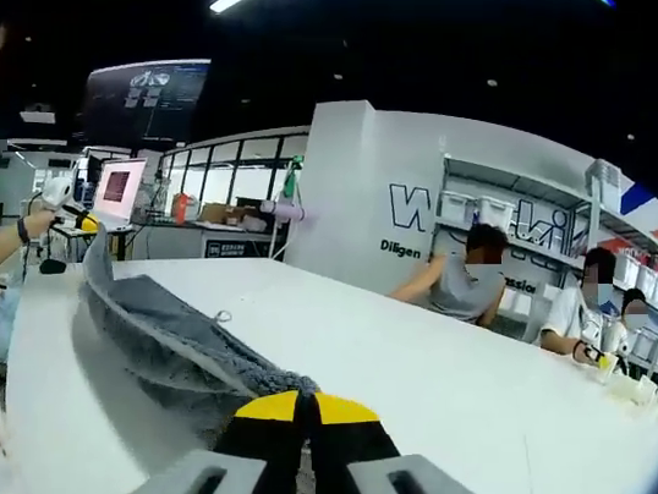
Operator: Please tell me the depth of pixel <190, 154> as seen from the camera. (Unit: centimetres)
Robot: Around 559.3 cm
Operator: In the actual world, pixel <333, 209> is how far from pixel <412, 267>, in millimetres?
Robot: Around 1169 mm
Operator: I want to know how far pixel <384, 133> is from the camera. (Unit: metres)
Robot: Around 3.047 m
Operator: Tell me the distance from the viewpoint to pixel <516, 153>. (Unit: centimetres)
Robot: Around 231.0 cm
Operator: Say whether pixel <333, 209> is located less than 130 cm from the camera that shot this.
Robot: No
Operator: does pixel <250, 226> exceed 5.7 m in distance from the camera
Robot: No
